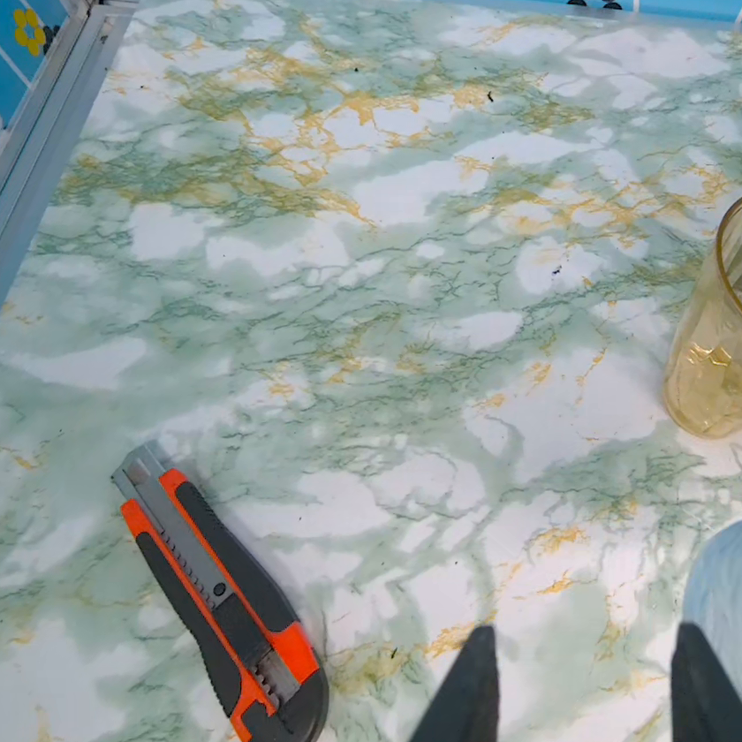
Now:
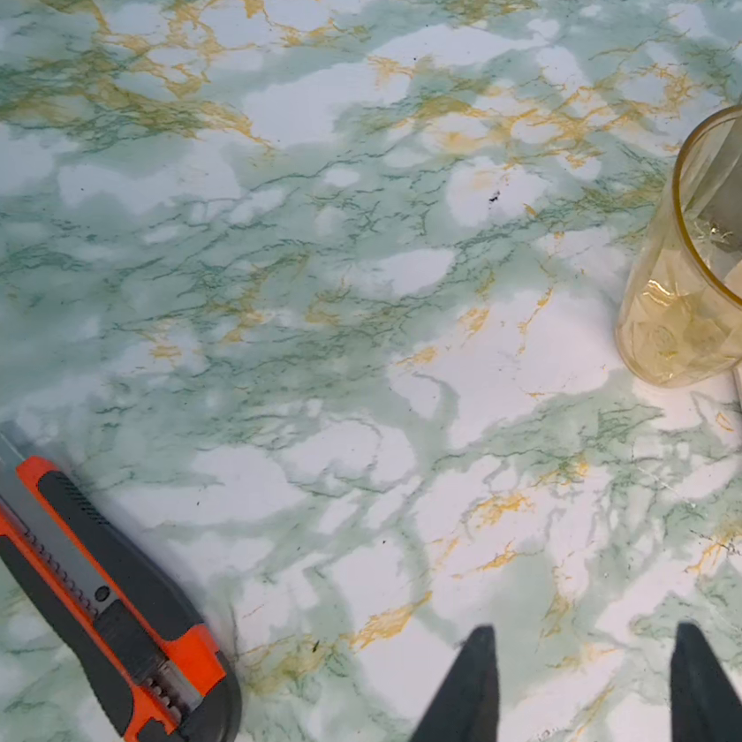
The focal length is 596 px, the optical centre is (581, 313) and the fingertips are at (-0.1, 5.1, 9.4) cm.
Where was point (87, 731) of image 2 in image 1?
[195, 715]
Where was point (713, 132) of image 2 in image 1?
out of view
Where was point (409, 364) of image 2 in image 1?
[481, 408]
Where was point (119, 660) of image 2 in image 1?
[232, 646]
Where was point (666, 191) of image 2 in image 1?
[709, 252]
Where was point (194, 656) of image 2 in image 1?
[294, 648]
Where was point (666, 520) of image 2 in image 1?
[709, 559]
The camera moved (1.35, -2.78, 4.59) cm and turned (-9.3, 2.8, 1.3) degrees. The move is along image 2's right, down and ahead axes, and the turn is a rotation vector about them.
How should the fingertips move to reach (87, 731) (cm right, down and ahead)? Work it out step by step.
In image 1: (195, 715)
Lens distortion: small
Corrected for the turn = (195, 715) rotated by (9.3, -2.8, -1.3) degrees = (198, 605)
Shift in y = 605 − 731 = -126 px
Pixels from centre = 605 − 313 = 292 px
Depth = (focal length × move down − pixels from centre × move ahead) ÷ shift = (596 × (-2.78) − 292 × 4.59) ÷ (-126) = (-1656.88 − 1340.28) ÷ (-126) = -2997.16 ÷ (-126) = 23.8 cm
Right of the camera ≈ -19.9 cm
Down from the camera ≈ 15.7 cm
Offset = (right, down, depth) − fingertips = (-19.9, 15.7, 23.8) − (-0.1, 5.1, 9.4) = (-19.8, 10.6, 14.4) cm
Is that point where the fingertips would close? no
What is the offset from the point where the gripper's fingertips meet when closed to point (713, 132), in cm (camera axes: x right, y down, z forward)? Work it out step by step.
In image 1: out of view, so can't triangulate
Depth ≈ 22.1 cm
Right of the camera ≈ 4.8 cm
Down from the camera ≈ -6.3 cm
Offset = (right, down, depth) − fingertips = (4.8, -6.3, 22.1) − (-0.1, 5.1, 9.4) = (4.9, -11.4, 12.7) cm
Is that point where the fingertips would close? no
